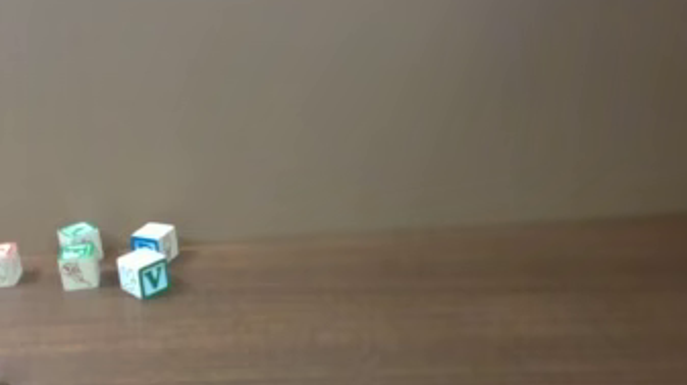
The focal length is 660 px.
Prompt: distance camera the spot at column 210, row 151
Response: 59.8 cm

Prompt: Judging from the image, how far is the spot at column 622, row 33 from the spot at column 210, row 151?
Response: 36.5 cm

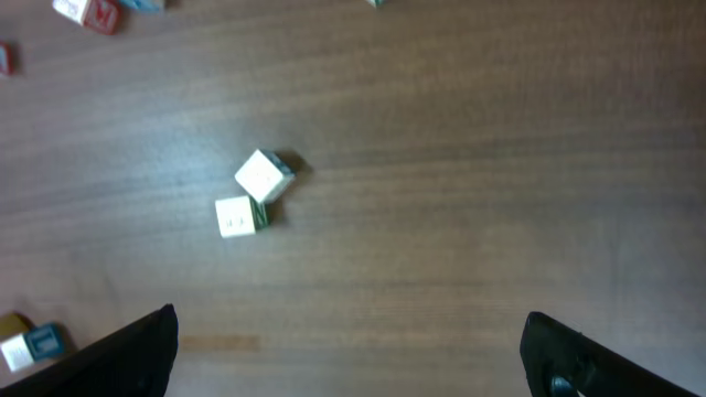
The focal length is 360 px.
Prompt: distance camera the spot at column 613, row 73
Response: 25.9 cm

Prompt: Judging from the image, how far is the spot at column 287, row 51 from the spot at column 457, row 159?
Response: 16.6 cm

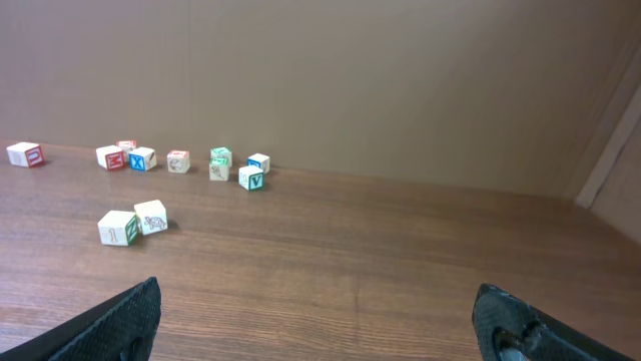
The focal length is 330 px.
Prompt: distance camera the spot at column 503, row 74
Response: 55.4 cm

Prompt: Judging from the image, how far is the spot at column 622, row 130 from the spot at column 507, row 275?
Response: 40.1 cm

